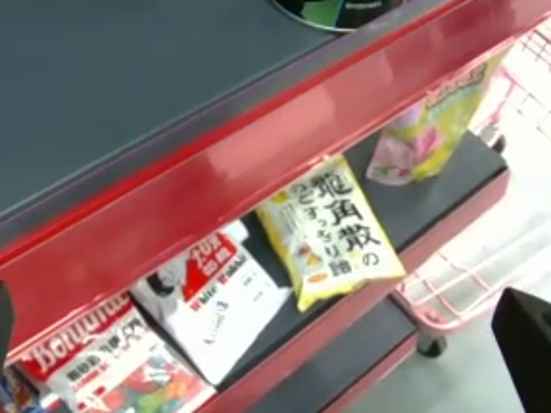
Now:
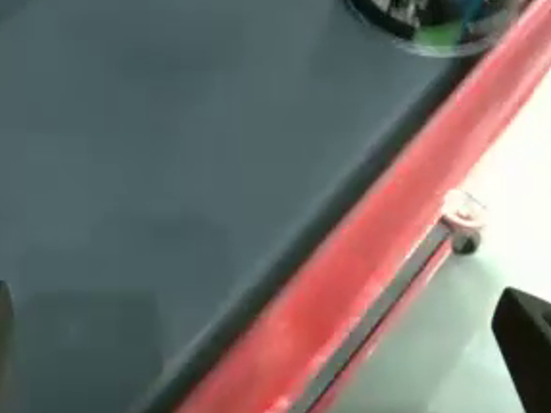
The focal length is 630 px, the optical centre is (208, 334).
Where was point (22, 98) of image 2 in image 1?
out of view
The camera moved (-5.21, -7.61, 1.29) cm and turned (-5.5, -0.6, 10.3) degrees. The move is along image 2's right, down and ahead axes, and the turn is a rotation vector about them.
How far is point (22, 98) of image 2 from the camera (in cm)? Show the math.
Match in image 1: out of view, so can't triangulate
Depth ~ 23.3 cm
